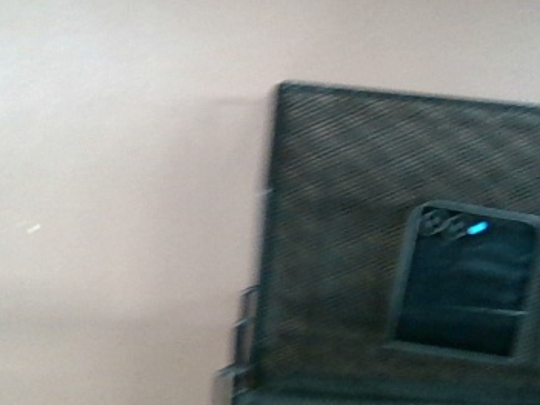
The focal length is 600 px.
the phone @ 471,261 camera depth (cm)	32.3
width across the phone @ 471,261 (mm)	76
